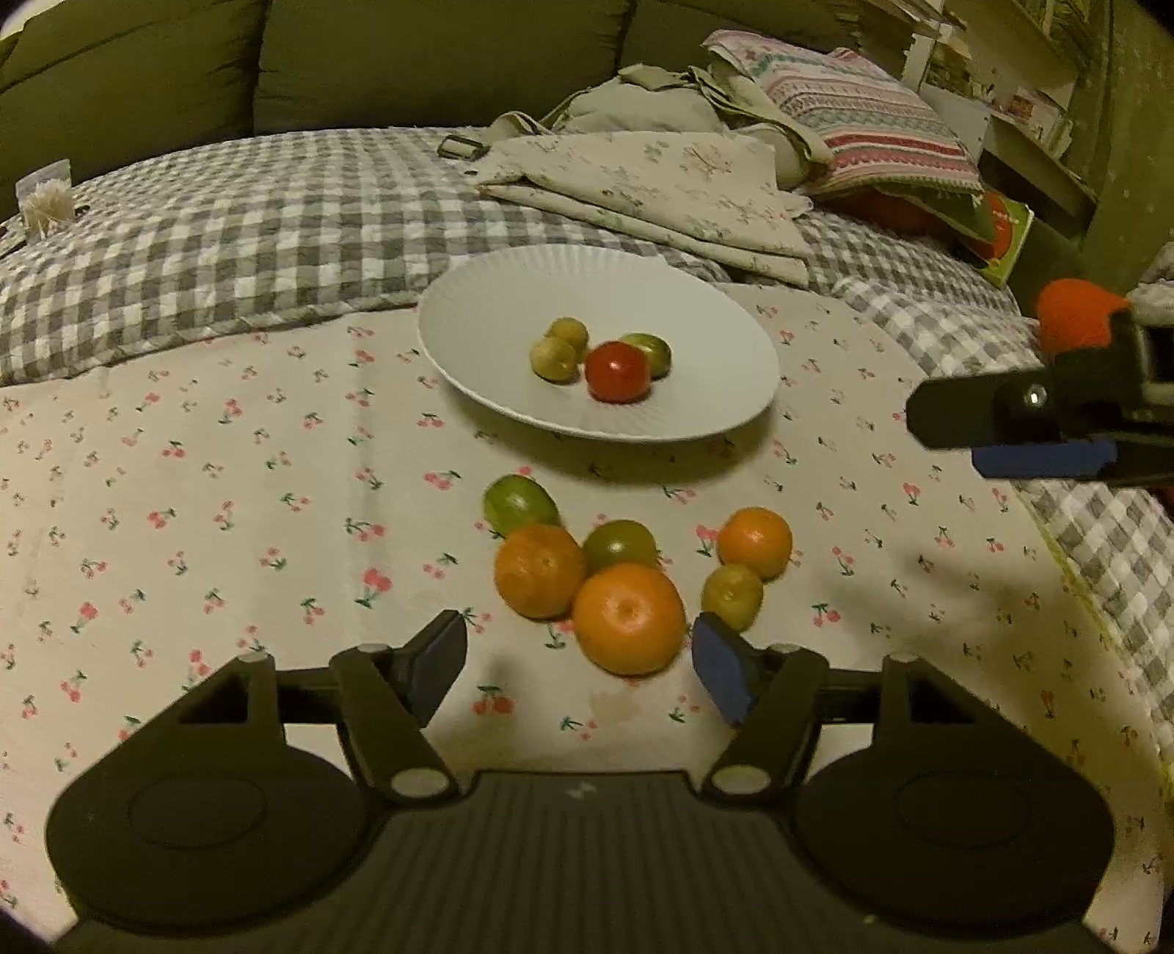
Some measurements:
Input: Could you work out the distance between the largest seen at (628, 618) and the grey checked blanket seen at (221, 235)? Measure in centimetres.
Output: 38.1 centimetres
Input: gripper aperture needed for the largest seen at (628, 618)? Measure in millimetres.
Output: 41 millimetres
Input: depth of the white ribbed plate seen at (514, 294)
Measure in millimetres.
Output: 346 millimetres
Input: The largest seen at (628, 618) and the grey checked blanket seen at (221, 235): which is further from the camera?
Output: the grey checked blanket
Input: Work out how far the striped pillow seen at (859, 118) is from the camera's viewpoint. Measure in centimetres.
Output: 49.4 centimetres
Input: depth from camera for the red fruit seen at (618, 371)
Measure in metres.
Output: 0.293 metres
